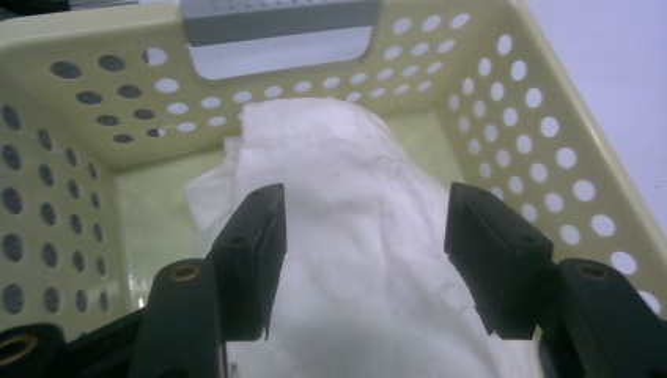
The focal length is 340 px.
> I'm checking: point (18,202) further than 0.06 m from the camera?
Yes
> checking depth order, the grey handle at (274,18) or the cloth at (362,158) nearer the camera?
The grey handle
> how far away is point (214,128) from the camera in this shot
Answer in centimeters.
Roughly 17.9 cm
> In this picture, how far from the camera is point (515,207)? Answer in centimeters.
Roughly 17.4 cm
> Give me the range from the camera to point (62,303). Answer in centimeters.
Roughly 11.5 cm
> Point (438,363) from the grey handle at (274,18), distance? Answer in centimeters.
Roughly 15.1 cm
